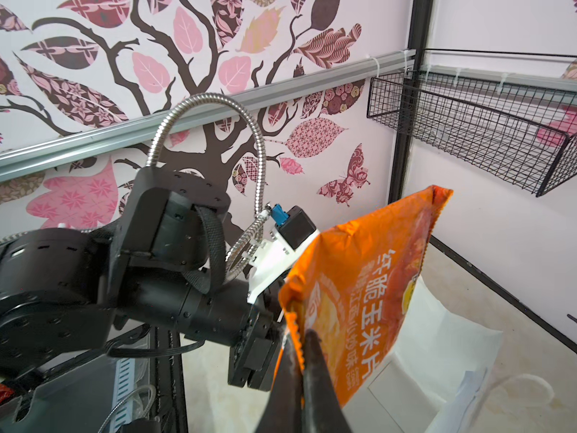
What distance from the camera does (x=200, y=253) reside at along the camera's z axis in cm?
20.5

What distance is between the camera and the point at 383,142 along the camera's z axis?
67.4 centimetres

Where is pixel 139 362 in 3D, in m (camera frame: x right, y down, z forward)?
(-0.328, 0.300, 0.569)

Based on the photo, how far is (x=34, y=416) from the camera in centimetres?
52.2

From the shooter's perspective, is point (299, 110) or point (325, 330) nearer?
point (325, 330)

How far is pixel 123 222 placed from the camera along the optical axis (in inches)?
7.31

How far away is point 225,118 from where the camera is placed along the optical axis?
47.5 centimetres

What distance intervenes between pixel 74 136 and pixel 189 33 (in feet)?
0.766

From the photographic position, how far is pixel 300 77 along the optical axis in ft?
1.568

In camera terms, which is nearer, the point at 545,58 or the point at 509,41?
the point at 545,58

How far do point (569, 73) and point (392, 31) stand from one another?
1.061ft

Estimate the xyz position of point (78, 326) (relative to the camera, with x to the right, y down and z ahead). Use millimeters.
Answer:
(-140, 69, 174)

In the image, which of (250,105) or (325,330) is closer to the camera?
(325,330)

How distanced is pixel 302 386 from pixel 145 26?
1.580 feet

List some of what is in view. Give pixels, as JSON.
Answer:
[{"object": "orange packet", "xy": [370, 300]}]

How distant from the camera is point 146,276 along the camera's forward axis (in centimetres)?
21.2

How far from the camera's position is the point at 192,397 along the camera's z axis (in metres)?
0.505

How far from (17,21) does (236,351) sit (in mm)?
468
